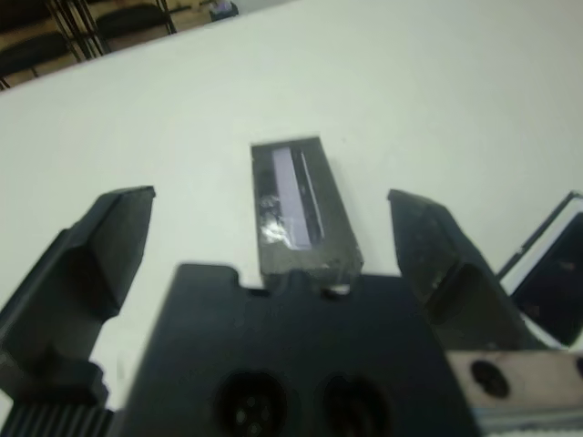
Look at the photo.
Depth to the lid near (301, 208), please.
15.8 centimetres
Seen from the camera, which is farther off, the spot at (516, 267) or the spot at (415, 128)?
The spot at (415, 128)
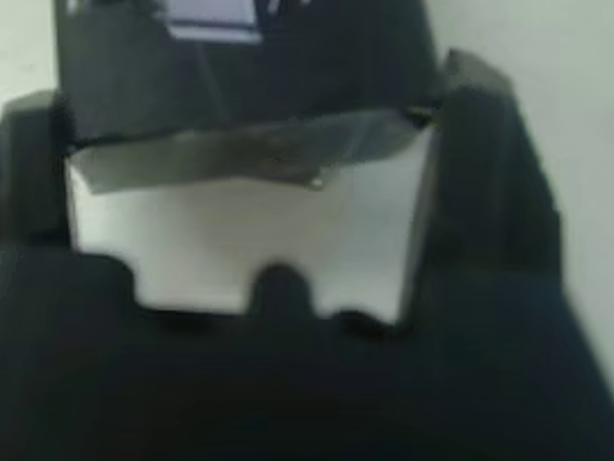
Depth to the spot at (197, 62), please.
9.1 centimetres
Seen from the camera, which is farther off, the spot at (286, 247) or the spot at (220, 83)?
The spot at (286, 247)
